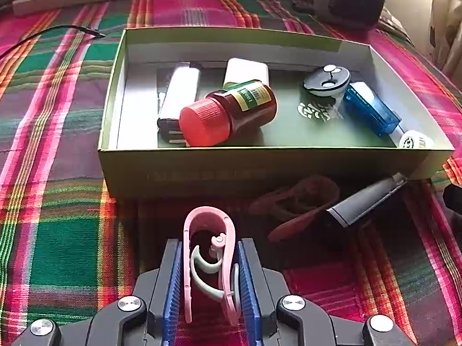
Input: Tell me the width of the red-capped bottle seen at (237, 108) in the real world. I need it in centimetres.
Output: approximately 2.8 cm
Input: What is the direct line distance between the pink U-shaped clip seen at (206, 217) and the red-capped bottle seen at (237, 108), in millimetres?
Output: approximately 71 mm
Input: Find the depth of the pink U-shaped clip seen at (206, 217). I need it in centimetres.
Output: approximately 12.0 cm
